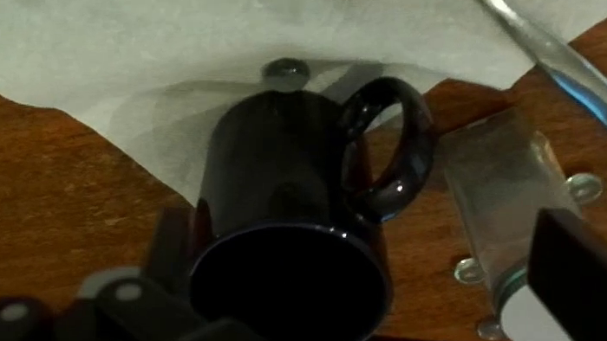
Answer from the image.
Q1. How distant is the surface at <444, 295> from the surface at <487, 232>? Reply in plain English.
A1. As the crow flies, the surface at <487, 232> to the surface at <444, 295> is 4.7 inches.

Q2. Tell me whether the surface at <127, 197> is closer to the camera than the surface at <487, 232>. (yes/no)
A2. No.

Q3. does the surface at <444, 295> sit closer to the lens than the surface at <603, 130> does
(yes/no)
A3. No.

Q4. whether the surface at <186, 151> is farther from the viewer than the surface at <497, 16>
(yes/no)
A4. Yes.

Q5. Is the surface at <191, 181> less than 30 inches away from where the picture was taken? (yes/no)
A5. Yes.

Q6. distance from the surface at <186, 151> to the surface at <603, 130>? Reply in plain English.
A6. Taking depth into account, the surface at <186, 151> and the surface at <603, 130> are 7.9 inches apart.

